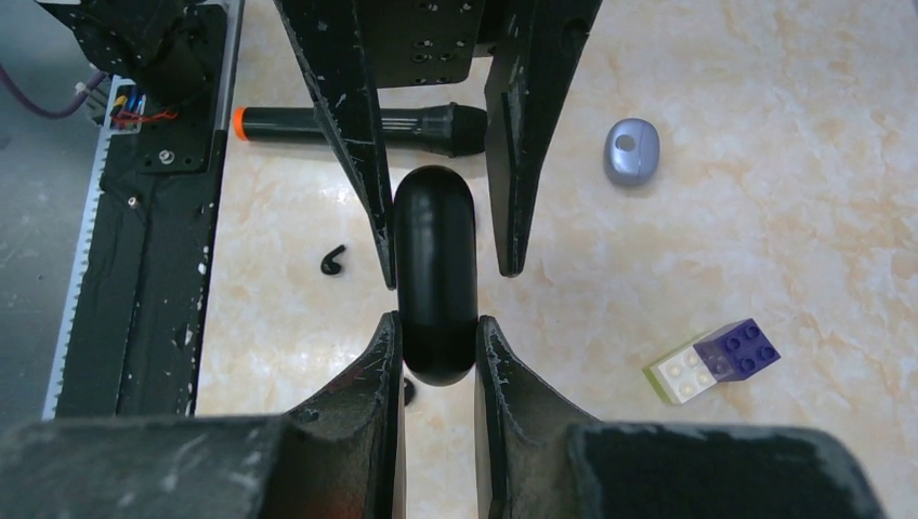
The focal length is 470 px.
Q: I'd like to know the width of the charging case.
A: approximately 0.9 inches
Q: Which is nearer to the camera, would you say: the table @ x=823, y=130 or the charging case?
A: the charging case
